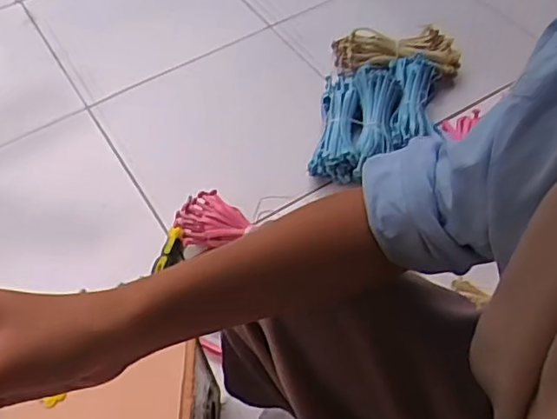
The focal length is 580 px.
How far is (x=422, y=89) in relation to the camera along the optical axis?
0.935 metres

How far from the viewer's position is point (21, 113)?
1351 millimetres

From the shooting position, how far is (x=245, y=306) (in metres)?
0.330

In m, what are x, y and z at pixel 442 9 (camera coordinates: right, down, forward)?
(0.383, -0.464, 1.348)

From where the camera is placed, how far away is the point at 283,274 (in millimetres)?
335

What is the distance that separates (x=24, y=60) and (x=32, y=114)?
157mm

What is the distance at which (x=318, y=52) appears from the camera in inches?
45.32

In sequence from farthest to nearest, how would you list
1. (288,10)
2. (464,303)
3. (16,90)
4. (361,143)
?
(288,10) > (16,90) > (361,143) > (464,303)

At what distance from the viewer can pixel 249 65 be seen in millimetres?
1111

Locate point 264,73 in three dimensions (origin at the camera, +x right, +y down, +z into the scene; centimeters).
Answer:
(-2.8, -26.6, 113.2)

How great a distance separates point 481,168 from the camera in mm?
309

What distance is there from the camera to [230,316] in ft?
1.075

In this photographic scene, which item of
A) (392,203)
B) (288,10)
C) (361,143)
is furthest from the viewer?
(288,10)

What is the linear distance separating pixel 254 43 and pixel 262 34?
0.023 m

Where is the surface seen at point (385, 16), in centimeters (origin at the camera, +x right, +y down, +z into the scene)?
(23.7, -42.7, 127.9)

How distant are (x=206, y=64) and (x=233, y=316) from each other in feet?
2.732

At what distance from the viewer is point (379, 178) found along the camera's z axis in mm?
372

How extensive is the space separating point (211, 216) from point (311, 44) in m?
0.484

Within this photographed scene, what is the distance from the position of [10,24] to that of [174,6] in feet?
1.294

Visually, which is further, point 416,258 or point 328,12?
point 328,12

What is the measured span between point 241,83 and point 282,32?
0.403 ft

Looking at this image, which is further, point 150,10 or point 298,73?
point 150,10
